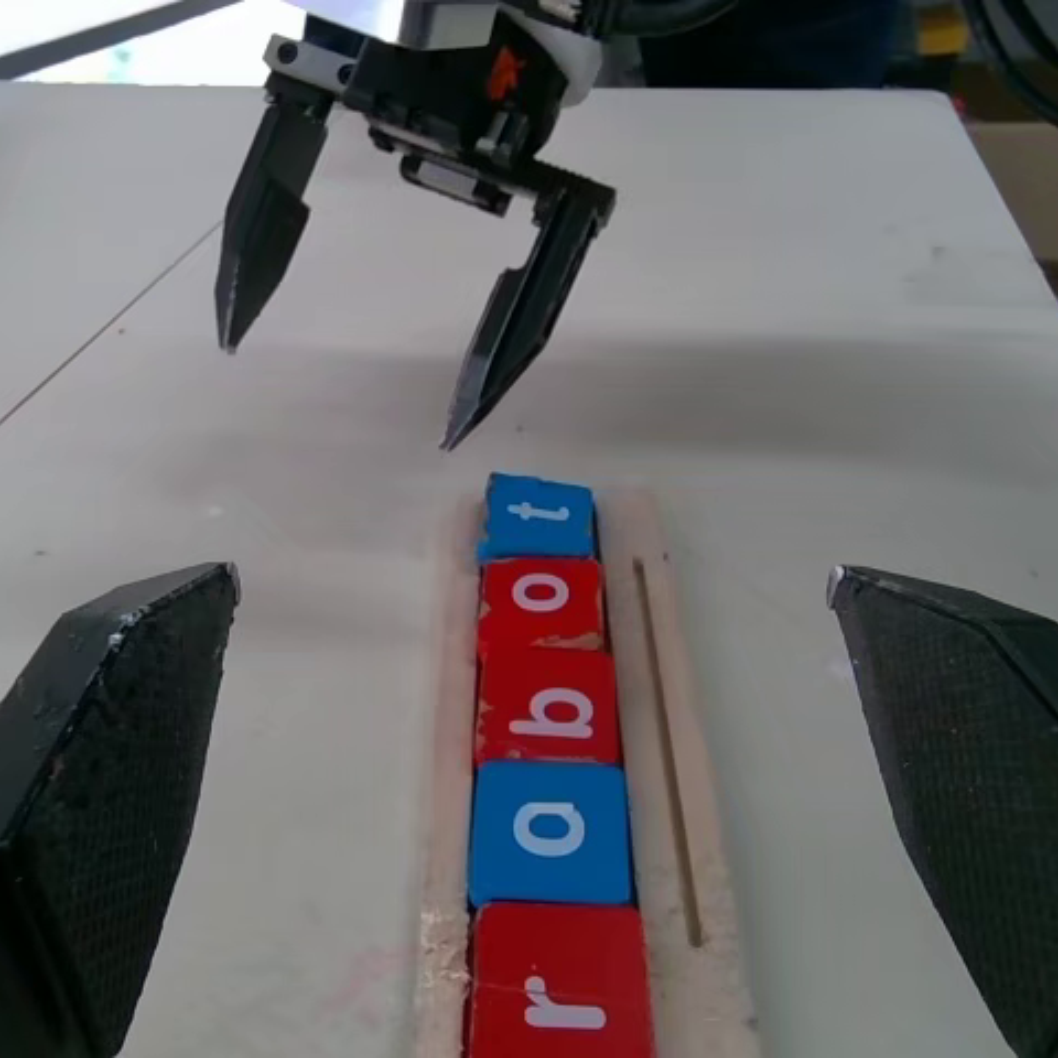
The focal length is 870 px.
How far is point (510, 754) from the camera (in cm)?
18.6
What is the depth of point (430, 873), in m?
0.171
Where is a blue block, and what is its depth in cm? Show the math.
Pixel: (552, 821)
Endpoints: (472, 834), (626, 832)
Size in the image = √((626 − 472)² + (834 − 832)²) = 154 px
Physical size ≈ 3.1 cm
Distance from the camera = focal length × physical size / size in the image = 870 × 3.1 / 154 = 17.5 cm
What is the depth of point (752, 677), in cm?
20.9
